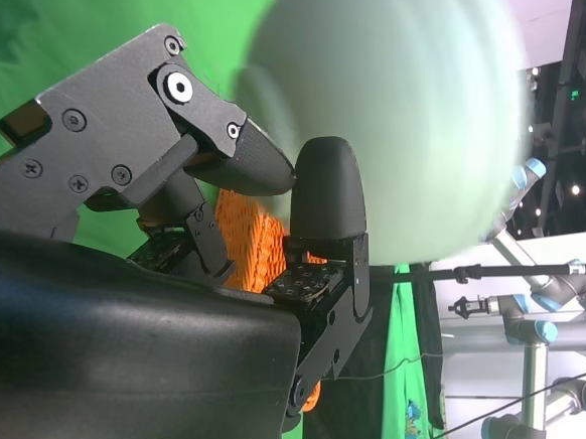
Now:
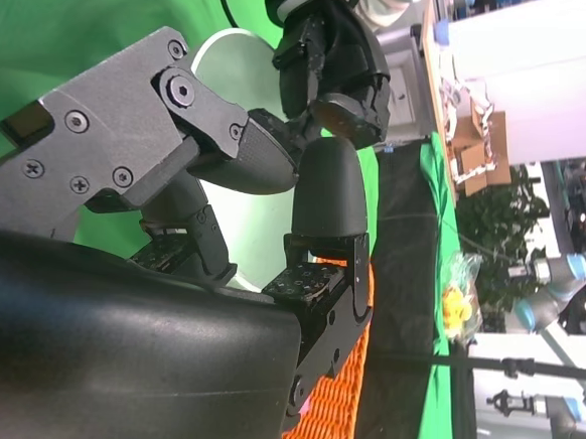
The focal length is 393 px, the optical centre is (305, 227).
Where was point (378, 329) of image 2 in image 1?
hidden
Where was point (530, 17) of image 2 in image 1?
out of view
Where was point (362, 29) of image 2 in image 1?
out of view
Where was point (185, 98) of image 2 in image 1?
moved
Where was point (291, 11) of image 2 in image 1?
out of view
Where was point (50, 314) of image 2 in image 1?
on the gripper
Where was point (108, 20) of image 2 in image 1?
out of view
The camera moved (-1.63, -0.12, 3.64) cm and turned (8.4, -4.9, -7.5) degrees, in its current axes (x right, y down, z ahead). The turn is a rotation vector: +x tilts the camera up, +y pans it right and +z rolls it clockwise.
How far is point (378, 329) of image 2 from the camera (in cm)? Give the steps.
In image 1: hidden, so can't triangulate
Depth by eye ≈ 98.6 cm
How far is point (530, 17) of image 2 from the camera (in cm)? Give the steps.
In image 1: out of view, so can't triangulate
Depth by eye ≈ 192.8 cm
